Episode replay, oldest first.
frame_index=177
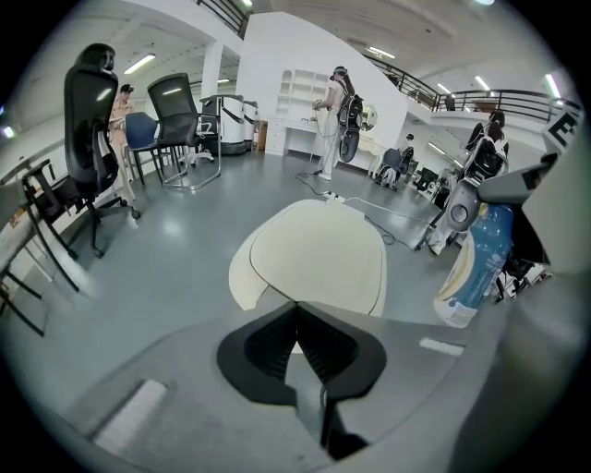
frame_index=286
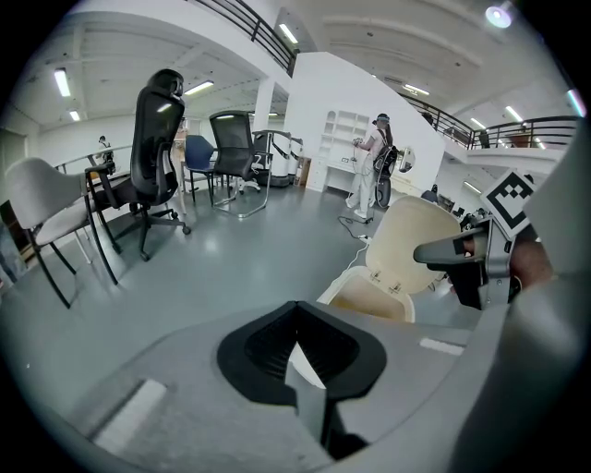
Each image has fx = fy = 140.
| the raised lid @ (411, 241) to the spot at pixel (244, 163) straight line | 1.4 m |
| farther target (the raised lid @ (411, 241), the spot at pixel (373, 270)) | the spot at pixel (373, 270) |
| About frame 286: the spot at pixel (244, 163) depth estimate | 1.2 m |
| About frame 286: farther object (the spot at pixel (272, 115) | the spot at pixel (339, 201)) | the spot at pixel (272, 115) |
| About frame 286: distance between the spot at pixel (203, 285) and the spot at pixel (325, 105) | 4.0 m |
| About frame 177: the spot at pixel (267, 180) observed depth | 1.5 m |
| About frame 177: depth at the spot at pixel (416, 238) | 1.1 m |
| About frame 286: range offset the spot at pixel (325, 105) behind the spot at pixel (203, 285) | 1.9 m |
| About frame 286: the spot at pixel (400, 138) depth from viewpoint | 2.3 m |
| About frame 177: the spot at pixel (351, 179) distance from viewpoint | 2.3 m |
